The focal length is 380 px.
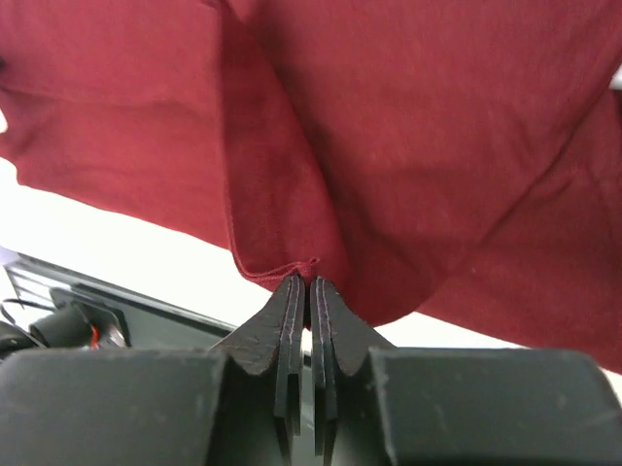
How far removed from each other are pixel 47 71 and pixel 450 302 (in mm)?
409

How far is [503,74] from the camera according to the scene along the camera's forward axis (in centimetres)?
15.4

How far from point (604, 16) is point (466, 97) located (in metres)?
0.050

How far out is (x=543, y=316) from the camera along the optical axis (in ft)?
0.558

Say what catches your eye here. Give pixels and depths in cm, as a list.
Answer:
- cloth (389, 116): 18.8 cm

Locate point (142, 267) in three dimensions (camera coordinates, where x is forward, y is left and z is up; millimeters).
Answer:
(385, 168, -36)

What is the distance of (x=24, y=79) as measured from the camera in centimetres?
38.8

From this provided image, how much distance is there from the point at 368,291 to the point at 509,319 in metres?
0.070

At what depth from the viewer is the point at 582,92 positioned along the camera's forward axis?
139 mm

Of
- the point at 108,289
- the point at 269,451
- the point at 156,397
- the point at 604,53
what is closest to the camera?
the point at 156,397

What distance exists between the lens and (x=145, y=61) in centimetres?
27.7

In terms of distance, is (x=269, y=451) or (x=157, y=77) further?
(x=157, y=77)

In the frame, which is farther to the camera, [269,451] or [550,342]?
[550,342]

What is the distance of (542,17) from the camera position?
14.1cm

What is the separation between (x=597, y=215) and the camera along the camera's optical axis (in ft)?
0.479

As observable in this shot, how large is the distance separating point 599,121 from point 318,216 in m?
0.120

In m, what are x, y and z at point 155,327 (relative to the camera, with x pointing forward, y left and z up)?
(0.420, 0.169, -0.106)

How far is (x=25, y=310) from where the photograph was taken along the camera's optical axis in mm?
703
